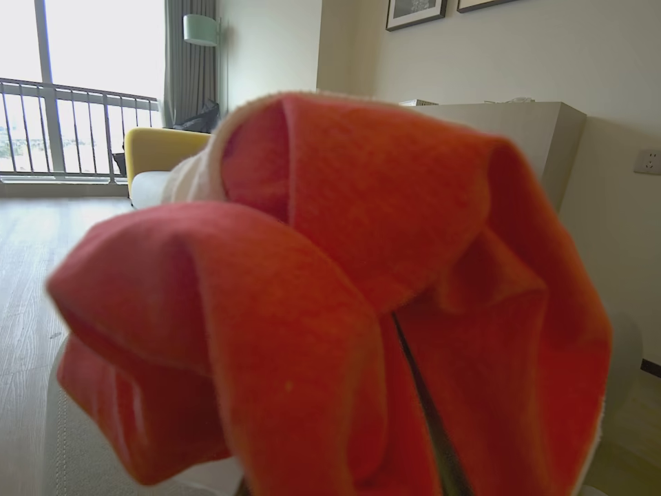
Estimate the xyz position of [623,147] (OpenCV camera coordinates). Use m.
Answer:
(1.048, -0.359, 1.134)

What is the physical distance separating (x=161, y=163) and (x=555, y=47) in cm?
252.2

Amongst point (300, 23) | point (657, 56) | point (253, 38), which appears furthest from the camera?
point (253, 38)

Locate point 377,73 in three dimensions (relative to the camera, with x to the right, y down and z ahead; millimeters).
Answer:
(296, -1091, 2117)

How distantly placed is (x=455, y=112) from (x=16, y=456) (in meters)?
1.609

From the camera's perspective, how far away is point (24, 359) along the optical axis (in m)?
0.968

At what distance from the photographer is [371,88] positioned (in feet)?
7.130

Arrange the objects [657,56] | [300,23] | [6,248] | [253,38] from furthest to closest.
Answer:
1. [253,38]
2. [300,23]
3. [6,248]
4. [657,56]

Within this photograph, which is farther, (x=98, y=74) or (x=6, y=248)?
(x=98, y=74)

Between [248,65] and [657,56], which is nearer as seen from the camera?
[657,56]

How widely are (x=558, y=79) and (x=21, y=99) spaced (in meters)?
3.773

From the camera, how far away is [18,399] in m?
0.826

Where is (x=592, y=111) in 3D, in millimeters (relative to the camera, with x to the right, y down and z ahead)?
(986, -513, 1204)

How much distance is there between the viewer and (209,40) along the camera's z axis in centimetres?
314.3

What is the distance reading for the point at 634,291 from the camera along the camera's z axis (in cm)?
114.9

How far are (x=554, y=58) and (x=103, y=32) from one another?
138.11 inches

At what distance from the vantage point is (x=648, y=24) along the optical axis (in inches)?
40.61

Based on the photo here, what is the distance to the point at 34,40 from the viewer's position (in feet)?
9.093

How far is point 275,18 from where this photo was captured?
249.9 cm

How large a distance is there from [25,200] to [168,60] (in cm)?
166.1

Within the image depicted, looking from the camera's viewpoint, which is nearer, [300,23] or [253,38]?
[300,23]

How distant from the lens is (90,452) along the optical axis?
0.332 m

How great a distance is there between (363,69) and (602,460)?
2.266 meters
